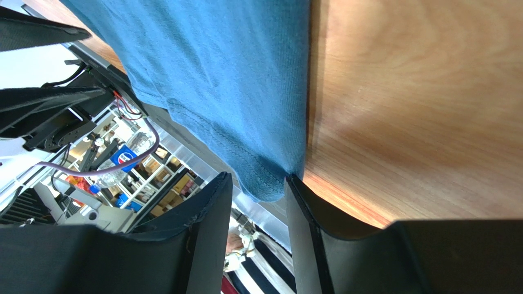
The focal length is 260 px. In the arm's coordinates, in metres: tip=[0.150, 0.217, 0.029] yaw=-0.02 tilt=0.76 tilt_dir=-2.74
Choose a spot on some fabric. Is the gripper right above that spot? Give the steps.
Fabric: pixel (213, 54)
Where the gripper would land: (270, 161)
Error right in the image ≈ -0.039 m
Error up in the image ≈ 0.054 m
Image right, in the arm's axes = (cos(yaw), sin(yaw)) = (cos(-0.02), sin(-0.02)) = (1.000, -0.020)
Image up, in the arm's axes = (-sin(yaw), cos(yaw)) = (0.020, 1.000)
Move = error right * image right + error up * image up = -0.039 * (1.000, -0.020) + 0.054 * (0.020, 1.000) = (-0.038, 0.055) m
Target = tip + move = (0.150, 0.217) + (-0.038, 0.055) = (0.112, 0.272) m
Length of the move = sqrt((-0.038)^2 + 0.055^2) = 0.067 m
Lined up (within 0.02 m)? 0.067 >= 0.02, so no
